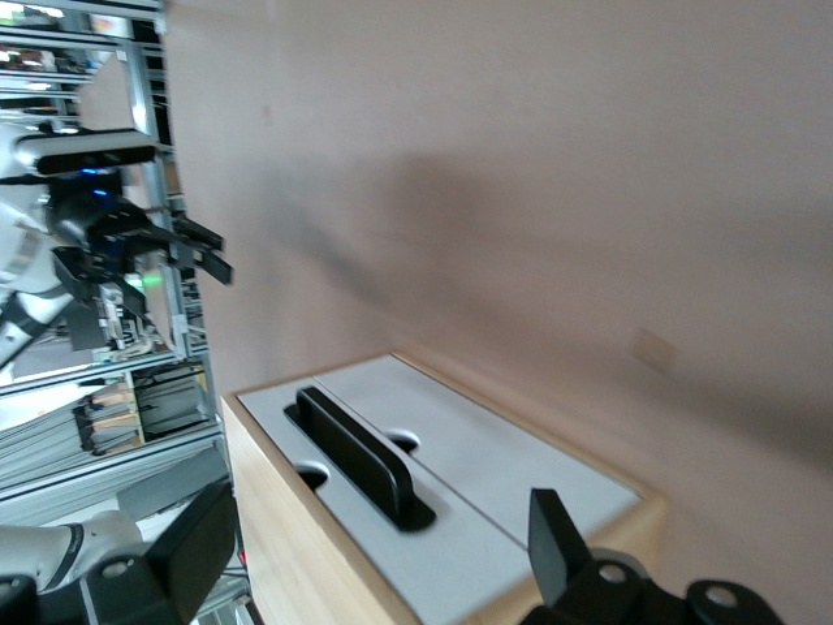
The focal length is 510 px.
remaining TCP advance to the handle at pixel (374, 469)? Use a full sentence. Looking down the gripper's axis, the fingertips are behind the handle at pixel (374, 469) by 6.8 inches.
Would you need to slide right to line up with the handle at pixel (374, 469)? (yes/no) no
